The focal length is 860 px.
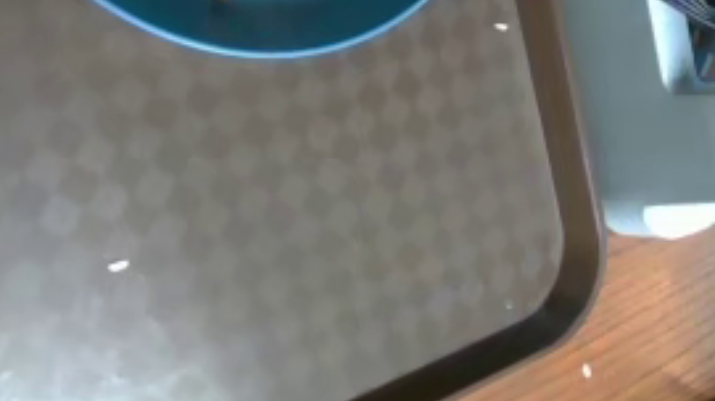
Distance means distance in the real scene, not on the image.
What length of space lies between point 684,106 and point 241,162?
0.604 ft

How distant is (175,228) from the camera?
32.7cm

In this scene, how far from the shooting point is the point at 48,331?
310mm

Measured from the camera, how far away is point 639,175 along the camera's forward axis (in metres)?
0.39

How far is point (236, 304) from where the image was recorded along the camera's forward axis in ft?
1.12

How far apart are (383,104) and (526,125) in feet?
0.25

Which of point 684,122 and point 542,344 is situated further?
point 542,344

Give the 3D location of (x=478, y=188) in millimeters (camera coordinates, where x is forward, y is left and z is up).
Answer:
(387, -54, 6)

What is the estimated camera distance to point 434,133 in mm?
374

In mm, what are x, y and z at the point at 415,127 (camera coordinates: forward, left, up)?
(370, -25, 32)

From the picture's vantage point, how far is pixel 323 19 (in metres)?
0.32

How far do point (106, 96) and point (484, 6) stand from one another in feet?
0.56

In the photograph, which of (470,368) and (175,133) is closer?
(175,133)

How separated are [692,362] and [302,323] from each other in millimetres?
230

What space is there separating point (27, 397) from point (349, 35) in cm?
17.1

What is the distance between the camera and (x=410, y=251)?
374 millimetres

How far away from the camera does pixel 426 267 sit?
1.240 ft

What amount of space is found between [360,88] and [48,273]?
141mm

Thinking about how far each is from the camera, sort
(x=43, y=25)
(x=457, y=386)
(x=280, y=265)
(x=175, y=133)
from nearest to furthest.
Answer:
(x=43, y=25) < (x=175, y=133) < (x=280, y=265) < (x=457, y=386)

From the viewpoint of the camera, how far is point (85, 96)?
0.31 meters

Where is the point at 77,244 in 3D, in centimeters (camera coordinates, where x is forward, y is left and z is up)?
(31.1, 10.1, -1.5)

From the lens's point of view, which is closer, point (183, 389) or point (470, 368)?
point (183, 389)

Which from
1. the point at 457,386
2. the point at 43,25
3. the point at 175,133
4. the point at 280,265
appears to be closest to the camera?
the point at 43,25
